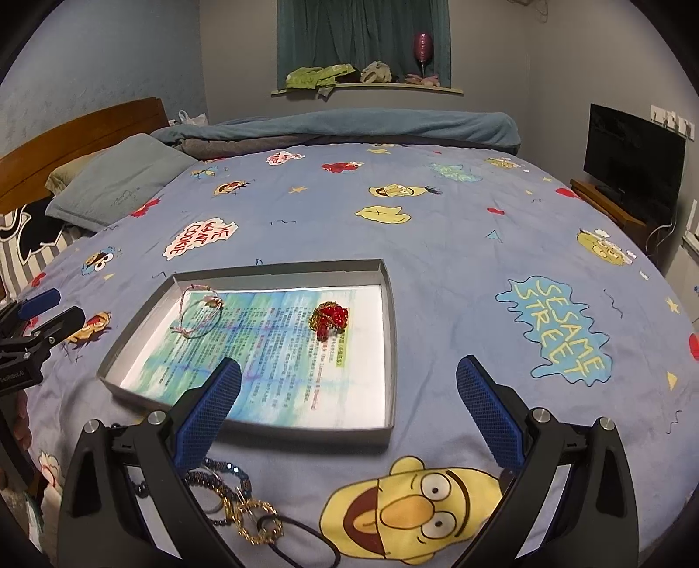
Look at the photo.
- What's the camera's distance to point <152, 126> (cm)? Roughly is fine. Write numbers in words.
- One hundred sixteen centimetres.
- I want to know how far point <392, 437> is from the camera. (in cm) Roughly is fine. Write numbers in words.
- Seventeen centimetres.
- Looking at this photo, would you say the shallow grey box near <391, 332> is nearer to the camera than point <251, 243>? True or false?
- True.
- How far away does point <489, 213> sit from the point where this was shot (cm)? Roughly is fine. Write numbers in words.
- Forty-five centimetres.
